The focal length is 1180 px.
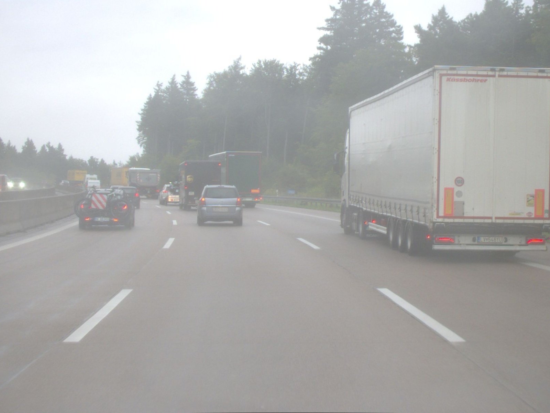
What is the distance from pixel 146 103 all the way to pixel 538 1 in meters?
18.8

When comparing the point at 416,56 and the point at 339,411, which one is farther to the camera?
the point at 416,56

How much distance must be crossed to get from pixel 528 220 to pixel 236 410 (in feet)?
51.2

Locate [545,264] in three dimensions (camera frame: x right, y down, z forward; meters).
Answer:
(5.28, 1.13, 22.92)

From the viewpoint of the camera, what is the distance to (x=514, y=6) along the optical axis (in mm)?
22644

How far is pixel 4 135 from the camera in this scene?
38235 millimetres

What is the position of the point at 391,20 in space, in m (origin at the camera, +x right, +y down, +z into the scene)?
(2.25, -3.57, 22.72)

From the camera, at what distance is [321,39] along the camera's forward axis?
75.3 ft

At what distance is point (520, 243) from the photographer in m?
23.1

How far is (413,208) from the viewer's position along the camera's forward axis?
1068 inches

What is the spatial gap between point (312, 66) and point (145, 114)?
16689 millimetres

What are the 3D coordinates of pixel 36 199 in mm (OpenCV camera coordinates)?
(-7778, -245, 38502)

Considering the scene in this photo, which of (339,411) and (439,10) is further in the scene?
(439,10)

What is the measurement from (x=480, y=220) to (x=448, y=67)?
3.00 meters

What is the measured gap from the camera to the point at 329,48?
22.8 meters

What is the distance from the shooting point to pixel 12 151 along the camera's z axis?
38326mm

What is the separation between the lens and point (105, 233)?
127 ft

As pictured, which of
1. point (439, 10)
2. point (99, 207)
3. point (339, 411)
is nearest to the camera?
point (339, 411)

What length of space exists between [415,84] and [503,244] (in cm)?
357

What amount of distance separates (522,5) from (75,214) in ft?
65.8

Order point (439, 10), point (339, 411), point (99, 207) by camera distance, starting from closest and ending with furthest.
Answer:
point (339, 411) < point (439, 10) < point (99, 207)

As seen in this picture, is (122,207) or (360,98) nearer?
(360,98)

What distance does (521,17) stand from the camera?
22610mm
